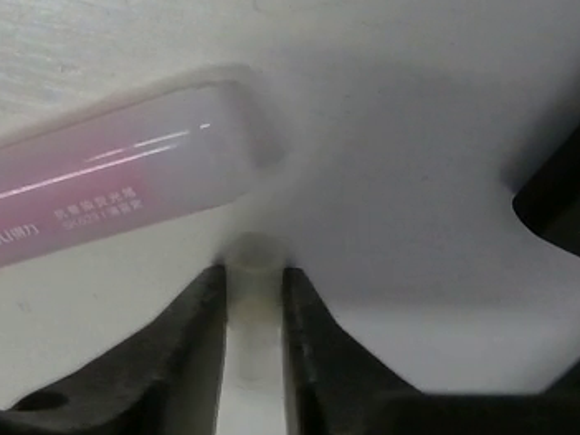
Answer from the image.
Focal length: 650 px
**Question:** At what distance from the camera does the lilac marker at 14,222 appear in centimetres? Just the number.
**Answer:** 13.0

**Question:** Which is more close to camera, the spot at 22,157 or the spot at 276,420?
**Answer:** spot at 22,157

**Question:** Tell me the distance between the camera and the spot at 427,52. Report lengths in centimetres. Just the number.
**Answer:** 11.6

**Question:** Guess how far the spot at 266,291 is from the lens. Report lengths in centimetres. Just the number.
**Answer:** 15.0

